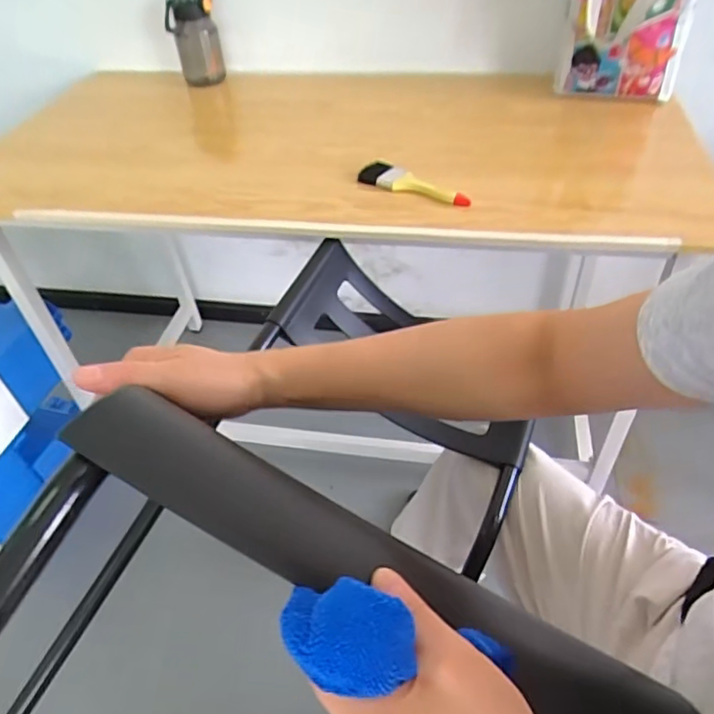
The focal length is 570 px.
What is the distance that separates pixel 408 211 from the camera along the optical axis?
2.487 ft

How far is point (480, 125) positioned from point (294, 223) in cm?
38.6

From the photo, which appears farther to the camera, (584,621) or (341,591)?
(584,621)

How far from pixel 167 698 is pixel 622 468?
39.83 inches

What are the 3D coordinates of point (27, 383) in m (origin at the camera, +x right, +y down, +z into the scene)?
(-0.681, 0.055, 1.174)

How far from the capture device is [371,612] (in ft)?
0.77

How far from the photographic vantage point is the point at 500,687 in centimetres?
24.4

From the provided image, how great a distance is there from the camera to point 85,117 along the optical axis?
1000 mm

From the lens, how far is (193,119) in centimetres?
104.6

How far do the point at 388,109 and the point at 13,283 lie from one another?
0.74m

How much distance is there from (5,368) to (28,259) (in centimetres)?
59.0

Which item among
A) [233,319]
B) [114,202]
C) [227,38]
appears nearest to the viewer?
[114,202]

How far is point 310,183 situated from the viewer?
0.83 metres

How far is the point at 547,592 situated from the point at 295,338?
16.19 inches

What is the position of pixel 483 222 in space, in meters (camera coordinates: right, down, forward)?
(0.164, -0.174, 0.736)

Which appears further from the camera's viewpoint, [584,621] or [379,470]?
[379,470]

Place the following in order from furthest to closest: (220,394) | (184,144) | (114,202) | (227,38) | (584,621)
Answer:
(227,38)
(184,144)
(114,202)
(584,621)
(220,394)

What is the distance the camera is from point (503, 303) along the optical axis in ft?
5.27

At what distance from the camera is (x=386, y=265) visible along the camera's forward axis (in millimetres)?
1468

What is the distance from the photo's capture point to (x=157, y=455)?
296 millimetres

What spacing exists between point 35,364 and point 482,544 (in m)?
0.96

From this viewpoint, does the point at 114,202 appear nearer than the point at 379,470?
Yes

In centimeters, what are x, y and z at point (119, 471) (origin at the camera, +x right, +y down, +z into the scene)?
(-11.7, 5.7, 28.0)
